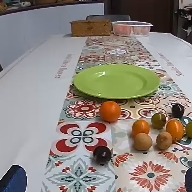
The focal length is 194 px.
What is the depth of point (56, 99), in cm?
44.3
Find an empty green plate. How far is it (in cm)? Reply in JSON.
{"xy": [116, 81], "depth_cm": 50.9}
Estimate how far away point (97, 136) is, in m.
0.328
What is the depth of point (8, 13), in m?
1.457
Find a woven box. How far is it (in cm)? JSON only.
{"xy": [91, 28], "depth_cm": 112.9}
